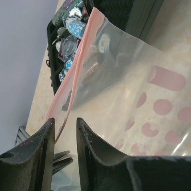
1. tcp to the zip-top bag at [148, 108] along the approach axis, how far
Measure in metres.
About 0.107 m.
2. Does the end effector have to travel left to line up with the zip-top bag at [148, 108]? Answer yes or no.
No.
